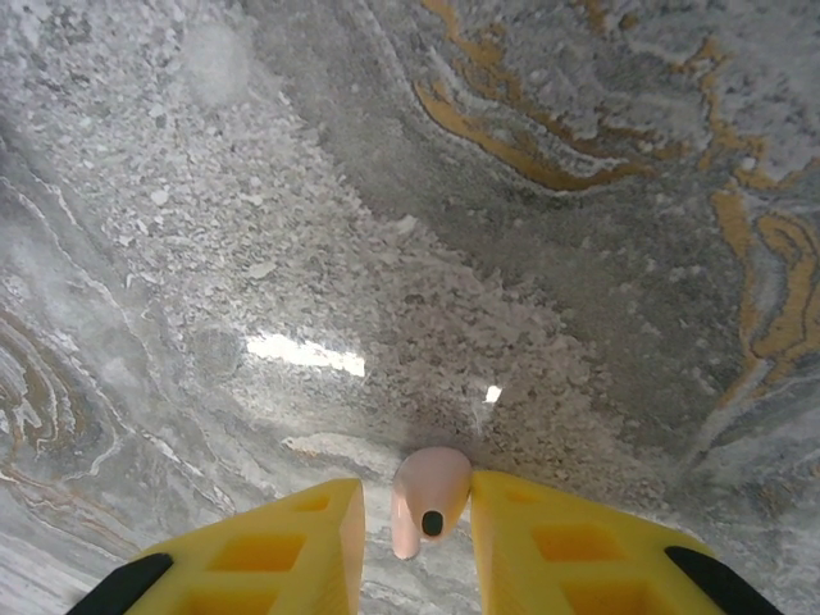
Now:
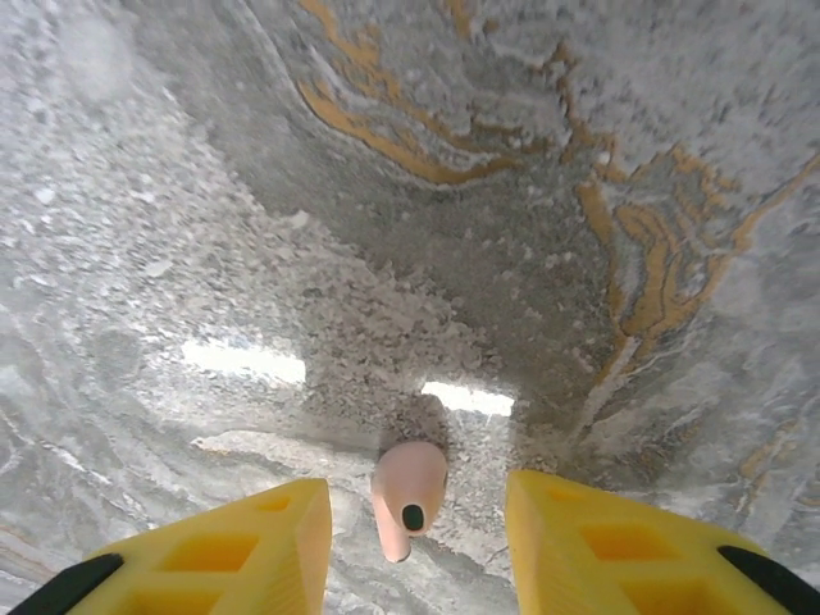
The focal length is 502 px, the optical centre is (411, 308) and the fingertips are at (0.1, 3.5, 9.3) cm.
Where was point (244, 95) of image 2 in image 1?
[358, 98]
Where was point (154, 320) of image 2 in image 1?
[254, 321]
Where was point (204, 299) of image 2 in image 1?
[304, 301]
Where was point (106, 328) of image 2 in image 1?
[208, 326]
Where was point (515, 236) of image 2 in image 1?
[638, 247]
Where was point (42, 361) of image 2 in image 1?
[147, 355]
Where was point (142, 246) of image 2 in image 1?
[248, 248]
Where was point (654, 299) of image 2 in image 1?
[793, 319]
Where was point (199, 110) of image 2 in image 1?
[312, 114]
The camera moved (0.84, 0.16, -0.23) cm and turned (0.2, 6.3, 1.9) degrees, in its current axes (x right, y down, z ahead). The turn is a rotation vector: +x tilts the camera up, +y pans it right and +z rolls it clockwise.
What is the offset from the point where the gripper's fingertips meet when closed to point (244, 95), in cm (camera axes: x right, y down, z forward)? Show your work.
Match in image 1: (358, 98)
Lens distortion: small
Without the rotation = (358, 98) rotated by (-0.2, -6.3, -1.9) degrees = (294, 99)
Parallax in x = 294 - 244 = 50 px
Pixels from centre = 294 - 411 = -117 px
Depth = (focal length * move right - pixels from centre * move ahead) / parallax = (502 * 0.84 - (-117) * (-0.23)) / 50 = (421.68 - 26.91) / 50 = 394.77 / 50 = 7.9 cm
Right of the camera = (x - centre x) * depth / focal length = (244 - 411) * 7.9 / 502 = -2.6 cm
Down from the camera = (y - centre y) * depth / focal length = (95 - 308) * 7.9 / 502 = -3.4 cm
From the fingertips = (right, down, depth) - fingertips = (-2.6, -3.4, 7.9) - (0.1, 3.5, 9.3) = (-2.7, -6.9, -1.4) cm
Between the fingers? no
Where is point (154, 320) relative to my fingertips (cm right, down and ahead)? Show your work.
Match in image 1: (254, 321)
Lens distortion: small
Without the rotation = (254, 321) rotated by (-0.2, -6.3, -1.9) degrees = (192, 330)
Parallax in x = 192 - 154 = 38 px
Pixels from centre = 192 - 411 = -219 px
Depth = (focal length * move right - pixels from centre * move ahead) / parallax = (502 * 0.84 - (-219) * (-0.23)) / 38 = (421.68 - 50.37) / 38 = 371.31 / 38 = 9.8 cm
Right of the camera = (x - centre x) * depth / focal length = (154 - 411) * 9.8 / 502 = -5.0 cm
Down from the camera = (y - centre y) * depth / focal length = (320 - 308) * 9.8 / 502 = 0.2 cm
From the fingertips = (right, down, depth) - fingertips = (-5.0, 0.2, 9.8) - (0.1, 3.5, 9.3) = (-5.1, -3.3, 0.5) cm
Between the fingers? no
